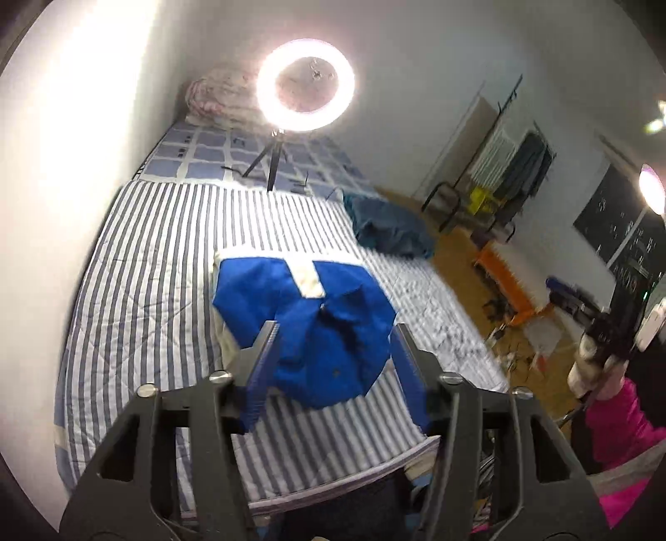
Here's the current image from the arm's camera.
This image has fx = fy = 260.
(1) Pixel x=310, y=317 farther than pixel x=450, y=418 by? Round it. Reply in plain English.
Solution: About 33 cm.
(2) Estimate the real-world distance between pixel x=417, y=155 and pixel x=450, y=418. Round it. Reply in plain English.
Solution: Straight line: 257 cm.
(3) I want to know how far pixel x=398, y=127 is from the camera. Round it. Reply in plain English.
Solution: The camera is 195 cm from pixel x=398, y=127.
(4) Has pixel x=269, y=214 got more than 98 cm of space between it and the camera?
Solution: No
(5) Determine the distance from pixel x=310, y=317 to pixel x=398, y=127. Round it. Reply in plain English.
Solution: Close to 211 cm.
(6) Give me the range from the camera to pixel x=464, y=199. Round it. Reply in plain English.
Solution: Its depth is about 235 cm.
